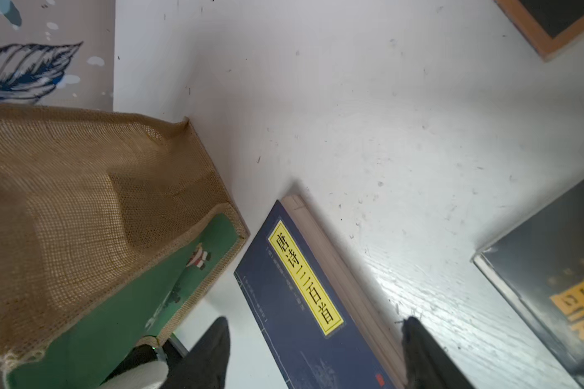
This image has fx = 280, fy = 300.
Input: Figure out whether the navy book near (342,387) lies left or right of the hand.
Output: right
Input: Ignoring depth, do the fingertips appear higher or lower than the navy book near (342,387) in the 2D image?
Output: higher
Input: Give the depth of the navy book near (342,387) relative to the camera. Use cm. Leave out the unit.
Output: 21.1
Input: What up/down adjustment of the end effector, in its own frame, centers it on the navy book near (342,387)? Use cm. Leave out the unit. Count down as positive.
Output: 14.2
